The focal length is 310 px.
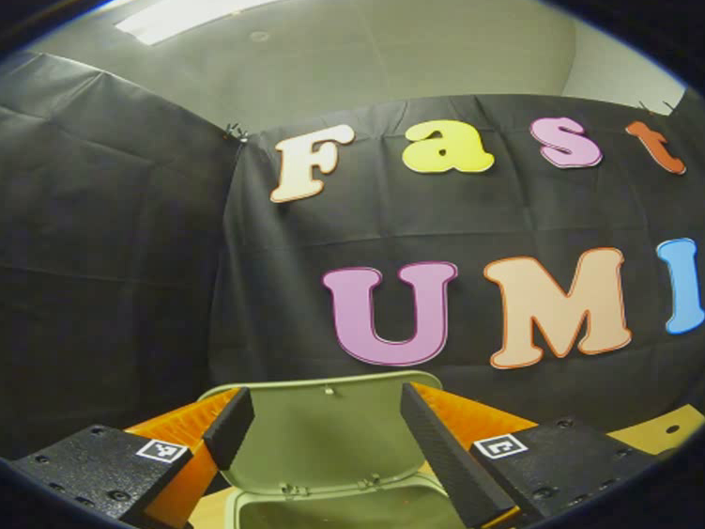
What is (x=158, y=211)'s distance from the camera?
0.604 m

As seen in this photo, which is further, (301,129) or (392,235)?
(301,129)

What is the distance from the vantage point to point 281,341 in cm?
75.2

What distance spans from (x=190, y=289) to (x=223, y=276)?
128mm

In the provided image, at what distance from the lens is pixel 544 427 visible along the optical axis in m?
0.072

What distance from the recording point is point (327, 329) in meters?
0.714

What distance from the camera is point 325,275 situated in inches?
28.44

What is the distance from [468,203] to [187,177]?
2.460 ft

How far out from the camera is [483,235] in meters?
0.609

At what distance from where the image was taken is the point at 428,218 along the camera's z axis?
0.663 metres

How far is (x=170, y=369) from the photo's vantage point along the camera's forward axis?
1.861 feet

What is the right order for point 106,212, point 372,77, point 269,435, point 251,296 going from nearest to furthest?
point 269,435
point 106,212
point 251,296
point 372,77

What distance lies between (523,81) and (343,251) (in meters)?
0.982

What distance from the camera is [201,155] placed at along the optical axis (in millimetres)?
775

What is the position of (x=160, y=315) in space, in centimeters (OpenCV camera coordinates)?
(-44.4, 13.3, 57.5)

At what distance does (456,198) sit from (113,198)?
31.10 inches

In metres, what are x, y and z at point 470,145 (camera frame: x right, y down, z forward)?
(0.322, -0.361, 0.689)

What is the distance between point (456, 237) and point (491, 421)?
0.581 meters

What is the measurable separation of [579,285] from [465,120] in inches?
22.90

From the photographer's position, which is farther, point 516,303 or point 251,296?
point 251,296

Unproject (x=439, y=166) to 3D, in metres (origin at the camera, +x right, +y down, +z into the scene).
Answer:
(0.227, -0.283, 0.698)

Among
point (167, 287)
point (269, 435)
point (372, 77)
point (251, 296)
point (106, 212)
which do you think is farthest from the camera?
point (372, 77)

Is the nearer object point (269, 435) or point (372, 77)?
point (269, 435)
